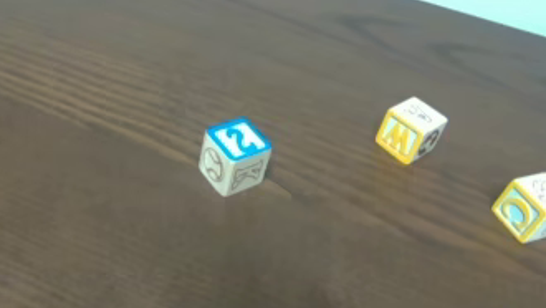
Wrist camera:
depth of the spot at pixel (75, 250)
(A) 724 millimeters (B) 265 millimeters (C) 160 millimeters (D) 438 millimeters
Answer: (B) 265 millimeters
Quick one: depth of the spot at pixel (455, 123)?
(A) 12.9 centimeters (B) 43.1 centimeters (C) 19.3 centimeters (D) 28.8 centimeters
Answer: (B) 43.1 centimeters
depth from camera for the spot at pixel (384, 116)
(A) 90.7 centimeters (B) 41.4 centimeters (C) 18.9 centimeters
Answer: (B) 41.4 centimeters
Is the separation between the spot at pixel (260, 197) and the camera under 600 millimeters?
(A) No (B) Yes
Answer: (B) Yes
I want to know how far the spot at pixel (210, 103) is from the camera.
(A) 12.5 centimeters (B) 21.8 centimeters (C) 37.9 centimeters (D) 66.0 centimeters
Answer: (C) 37.9 centimeters
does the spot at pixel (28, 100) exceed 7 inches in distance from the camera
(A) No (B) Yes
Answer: (B) Yes
